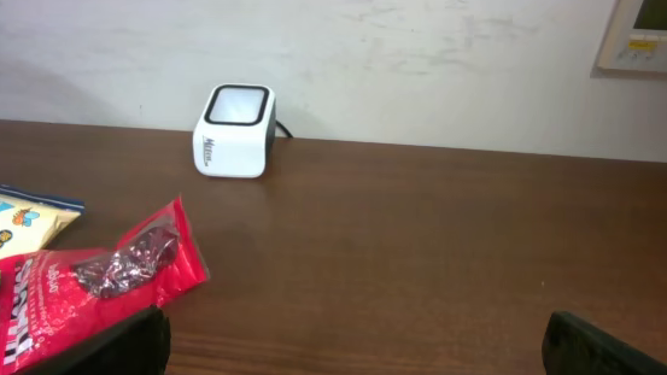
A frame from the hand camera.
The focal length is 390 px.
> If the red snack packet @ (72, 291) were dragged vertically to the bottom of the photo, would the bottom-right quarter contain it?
No.
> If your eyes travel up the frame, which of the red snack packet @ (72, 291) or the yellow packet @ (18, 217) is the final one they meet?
The yellow packet.
